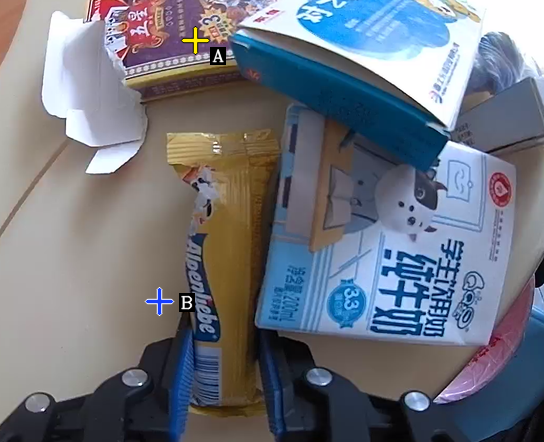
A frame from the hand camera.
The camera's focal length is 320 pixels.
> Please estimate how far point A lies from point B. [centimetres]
10.6 centimeters
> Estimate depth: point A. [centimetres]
10.7 centimeters
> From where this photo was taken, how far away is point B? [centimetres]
12.5 centimeters
